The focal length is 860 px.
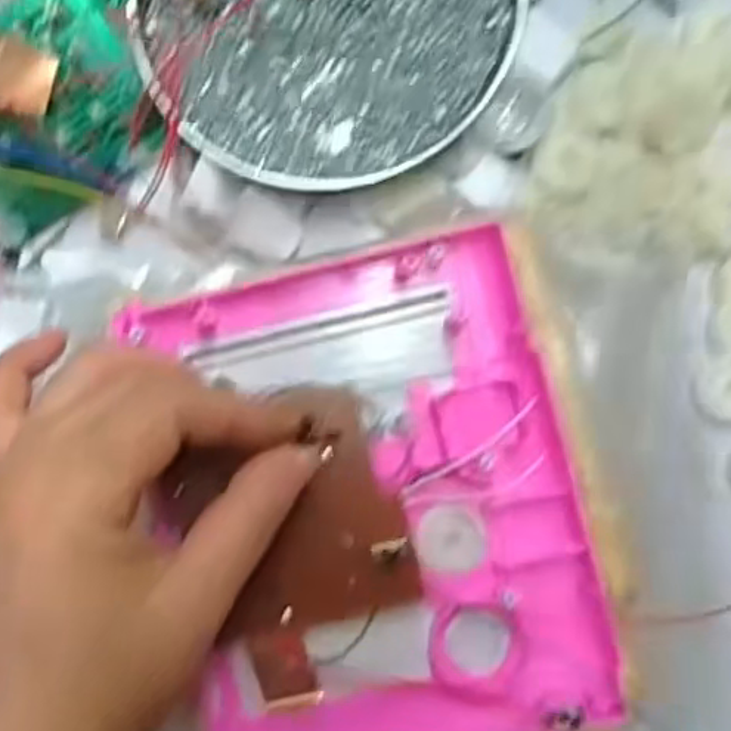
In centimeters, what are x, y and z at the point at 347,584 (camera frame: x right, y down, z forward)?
(-0.8, 7.1, 27.8)

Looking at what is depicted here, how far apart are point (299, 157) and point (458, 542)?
14.9 cm

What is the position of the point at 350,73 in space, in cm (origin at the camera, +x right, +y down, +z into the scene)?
(-0.8, -10.8, 32.5)

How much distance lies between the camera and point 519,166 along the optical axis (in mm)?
329

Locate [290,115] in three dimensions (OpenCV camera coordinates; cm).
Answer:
(-3.0, -9.2, 32.1)

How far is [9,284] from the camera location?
0.315 m

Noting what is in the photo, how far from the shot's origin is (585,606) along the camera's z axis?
284 mm

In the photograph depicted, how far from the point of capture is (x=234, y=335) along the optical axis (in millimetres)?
289

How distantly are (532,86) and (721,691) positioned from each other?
0.744 ft

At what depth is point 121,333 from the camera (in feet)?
0.909

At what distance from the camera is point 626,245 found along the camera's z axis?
0.327 m

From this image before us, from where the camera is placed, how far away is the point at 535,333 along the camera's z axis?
0.292 metres

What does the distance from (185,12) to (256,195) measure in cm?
7.4

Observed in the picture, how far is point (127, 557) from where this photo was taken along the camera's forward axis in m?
0.214

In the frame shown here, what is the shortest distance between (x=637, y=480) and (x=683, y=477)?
0.020m

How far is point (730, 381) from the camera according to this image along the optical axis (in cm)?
32.8
